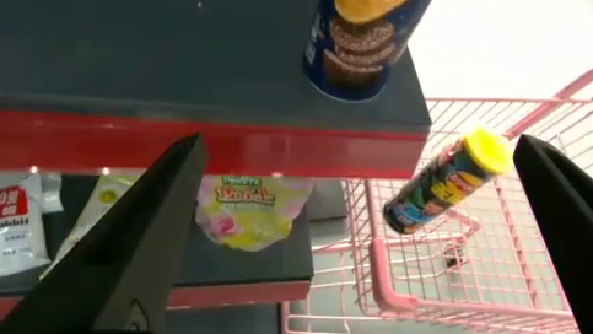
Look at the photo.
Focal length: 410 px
Input: Tell me the width of the yellow lid located at x=485, y=146 in the real world.
(1) 129 millimetres (2) 59 millimetres
Output: 2
Input: What distance is the yellow lid located at x=485, y=146 from the camera at?
(1) 747 millimetres (2) 1184 millimetres (3) 472 millimetres (4) 298 millimetres
Output: 3
